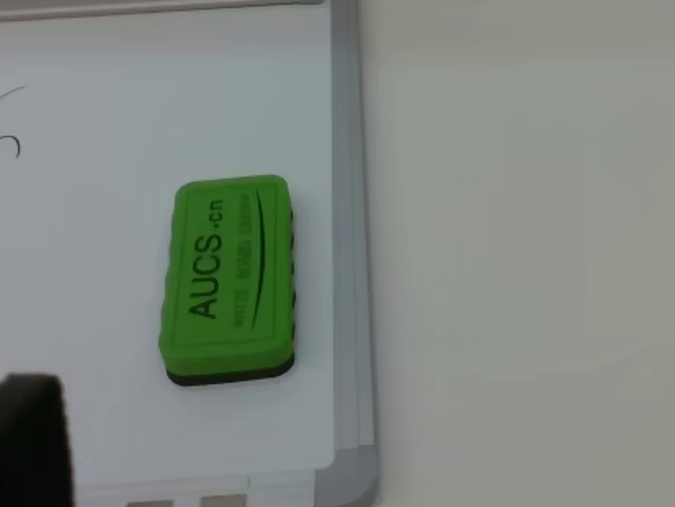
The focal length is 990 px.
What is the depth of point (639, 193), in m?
0.52
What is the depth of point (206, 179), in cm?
53.4
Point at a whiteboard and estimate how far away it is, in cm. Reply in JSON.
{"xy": [18, 291], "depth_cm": 48.6}
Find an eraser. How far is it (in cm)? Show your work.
Location: (227, 278)
Edges: (167, 280), (293, 280)
Apparent span = 293 - 167 = 126 px
Real span: about 5.7 cm
Depth = focal length * real span / apparent span = 990 * 5.7 / 126 = 44.8 cm
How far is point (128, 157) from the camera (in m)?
0.55
